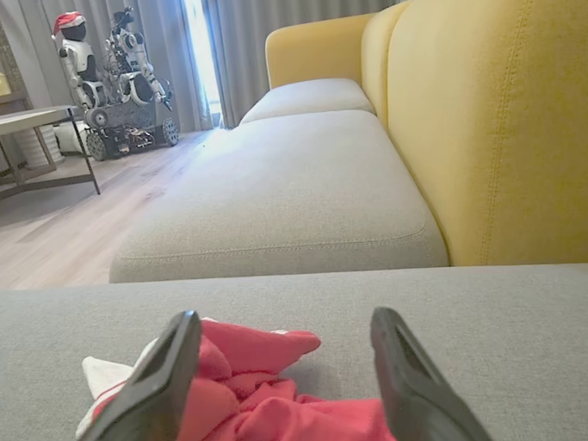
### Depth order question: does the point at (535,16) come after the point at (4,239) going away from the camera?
nope

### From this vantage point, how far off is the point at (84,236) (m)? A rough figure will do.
~1.8 metres

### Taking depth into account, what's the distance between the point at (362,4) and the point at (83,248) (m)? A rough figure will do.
~2.9 metres

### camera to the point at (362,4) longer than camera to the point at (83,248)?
yep

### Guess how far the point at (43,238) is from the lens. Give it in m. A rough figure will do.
~1.8 metres

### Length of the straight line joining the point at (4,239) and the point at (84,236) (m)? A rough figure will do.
~0.4 metres

